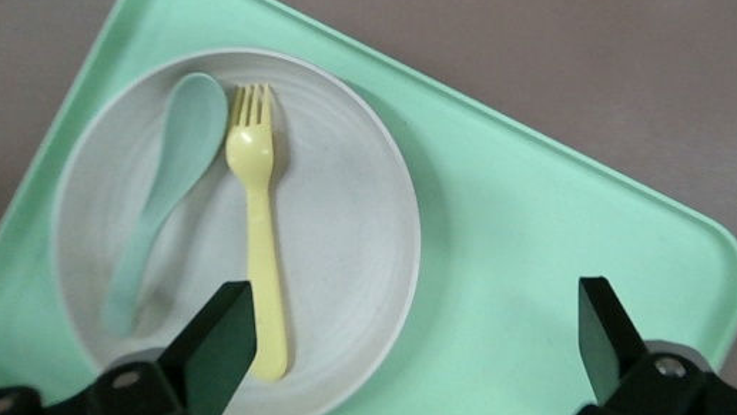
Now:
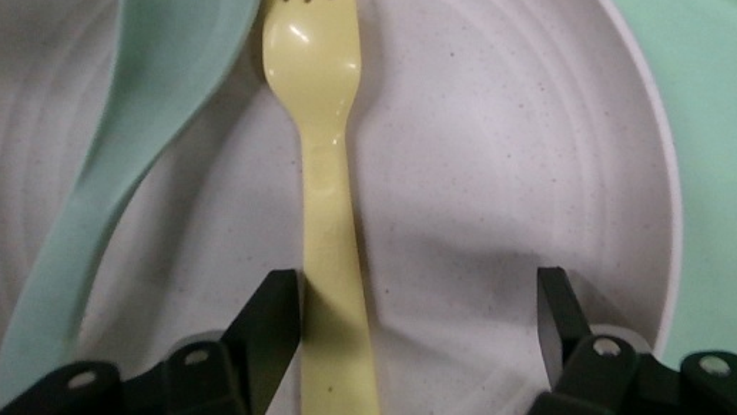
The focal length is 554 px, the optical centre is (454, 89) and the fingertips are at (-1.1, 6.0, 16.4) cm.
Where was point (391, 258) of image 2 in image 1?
[294, 256]
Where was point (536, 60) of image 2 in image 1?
[365, 151]
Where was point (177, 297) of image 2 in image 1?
[188, 277]
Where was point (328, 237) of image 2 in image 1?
[260, 243]
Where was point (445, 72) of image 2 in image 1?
[321, 157]
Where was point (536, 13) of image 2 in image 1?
[365, 128]
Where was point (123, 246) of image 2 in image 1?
[161, 248]
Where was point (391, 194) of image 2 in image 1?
[294, 223]
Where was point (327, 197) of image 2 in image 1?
[258, 222]
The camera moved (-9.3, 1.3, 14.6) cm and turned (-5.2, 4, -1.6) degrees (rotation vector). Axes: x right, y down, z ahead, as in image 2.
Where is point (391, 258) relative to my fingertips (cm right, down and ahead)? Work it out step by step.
Match in image 1: (294, 256)
Lens distortion: small
Corrected for the turn = (294, 256) rotated by (5.2, -4, 1.6) degrees = (251, 201)
Parallax in x = 251 - 391 = -140 px
Pixels from centre = 251 - 454 = -203 px
Depth = (focal length * move right - pixels from centre * move ahead) / parallax = (554 * (-9.3) - (-203) * 14.6) / (-140) = (-5152.2 - (-2963.8)) / (-140) = -2188.4 / (-140) = 15.6 cm
Right of the camera = (x - centre x) * depth / focal length = (391 - 454) * 15.6 / 554 = -1.8 cm
Down from the camera = (y - centre y) * depth / focal length = (258 - 89) * 15.6 / 554 = 4.8 cm
Offset = (right, down, depth) - fingertips = (-1.8, 4.8, 15.6) - (-1.1, 6.0, 16.4) = (-0.7, -1.2, -0.8) cm
Is that point where the fingertips would close? maybe
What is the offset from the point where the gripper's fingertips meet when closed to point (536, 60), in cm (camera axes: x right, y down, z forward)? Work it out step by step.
Match in image 1: (365, 151)
Lens distortion: small
Corrected for the turn = (365, 151) rotated by (5.2, -4, 1.6) degrees = (324, 98)
Parallax in x = 324 - 536 = -212 px
Pixels from centre = 324 - 454 = -130 px
Depth = (focal length * move right - pixels from centre * move ahead) / parallax = (554 * (-9.3) - (-130) * 14.6) / (-212) = (-5152.2 - (-1898)) / (-212) = -3254.2 / (-212) = 15.3 cm
Right of the camera = (x - centre x) * depth / focal length = (536 - 454) * 15.3 / 554 = 2.3 cm
Down from the camera = (y - centre y) * depth / focal length = (60 - 89) * 15.3 / 554 = -0.8 cm
Offset = (right, down, depth) - fingertips = (2.3, -0.8, 15.3) - (-1.1, 6.0, 16.4) = (3.4, -6.8, -1.1) cm
Is that point where the fingertips would close? no
